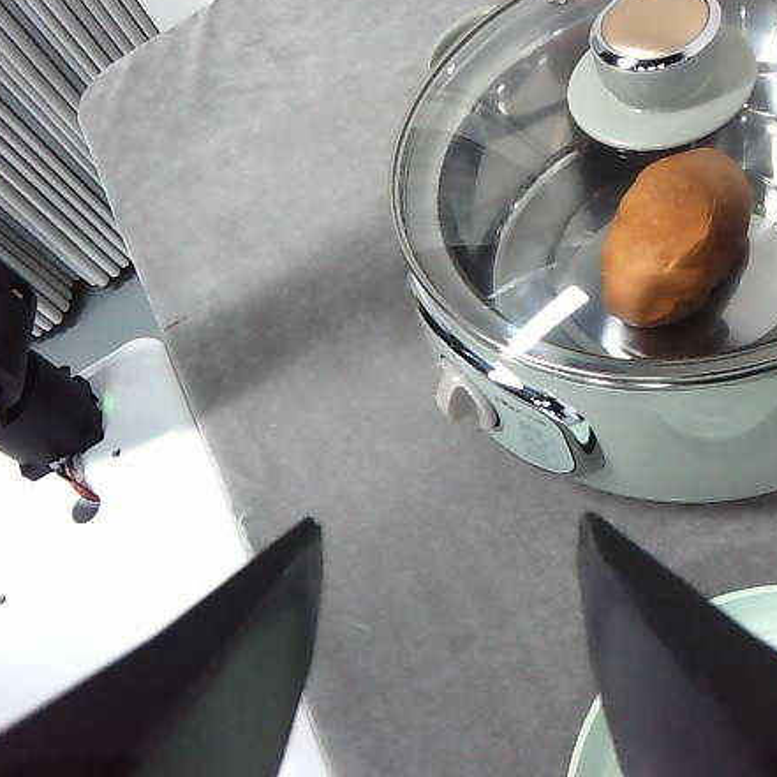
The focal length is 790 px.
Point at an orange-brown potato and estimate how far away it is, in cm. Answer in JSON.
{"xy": [675, 236], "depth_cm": 35.1}
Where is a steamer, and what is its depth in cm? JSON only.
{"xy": [696, 407], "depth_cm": 29.1}
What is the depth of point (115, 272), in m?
1.682
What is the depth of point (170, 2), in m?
1.303
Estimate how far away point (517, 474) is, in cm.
42.6
